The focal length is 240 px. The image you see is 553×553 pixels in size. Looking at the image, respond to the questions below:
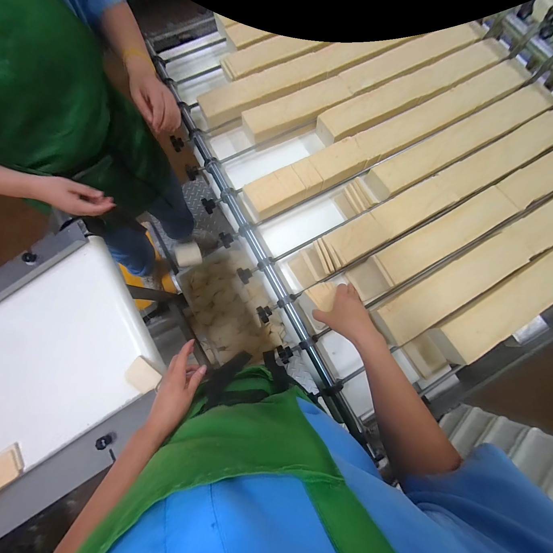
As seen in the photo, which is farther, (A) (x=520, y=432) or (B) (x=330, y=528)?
(A) (x=520, y=432)

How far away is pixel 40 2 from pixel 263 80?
0.434 metres

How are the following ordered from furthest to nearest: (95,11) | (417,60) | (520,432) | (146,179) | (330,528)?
(520,432), (146,179), (417,60), (95,11), (330,528)

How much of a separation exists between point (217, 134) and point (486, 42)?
0.754 m

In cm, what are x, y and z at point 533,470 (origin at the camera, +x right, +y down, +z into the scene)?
(96.1, 72.6, 89.4)

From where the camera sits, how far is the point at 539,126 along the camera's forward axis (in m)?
0.562

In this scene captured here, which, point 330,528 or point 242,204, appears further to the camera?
point 242,204

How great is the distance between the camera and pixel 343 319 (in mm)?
393

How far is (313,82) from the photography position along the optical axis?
2.022ft

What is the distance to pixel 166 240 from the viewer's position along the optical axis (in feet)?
4.986

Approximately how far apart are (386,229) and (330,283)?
17.1 centimetres

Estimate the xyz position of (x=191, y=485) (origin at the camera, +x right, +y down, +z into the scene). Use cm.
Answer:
(-6.0, 14.7, 16.9)

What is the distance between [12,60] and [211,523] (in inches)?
28.39

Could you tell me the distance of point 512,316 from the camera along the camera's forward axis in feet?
1.479

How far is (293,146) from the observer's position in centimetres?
64.7

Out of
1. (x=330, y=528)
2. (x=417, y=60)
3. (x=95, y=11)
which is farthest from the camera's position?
(x=417, y=60)

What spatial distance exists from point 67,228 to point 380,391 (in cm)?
78.9

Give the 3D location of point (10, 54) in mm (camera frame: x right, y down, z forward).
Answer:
(-454, -378, 407)

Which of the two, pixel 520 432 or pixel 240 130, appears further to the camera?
pixel 520 432

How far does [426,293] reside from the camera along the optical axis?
1.557ft

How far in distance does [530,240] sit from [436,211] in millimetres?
196

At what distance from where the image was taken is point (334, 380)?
450mm

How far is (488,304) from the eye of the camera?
1.512 feet
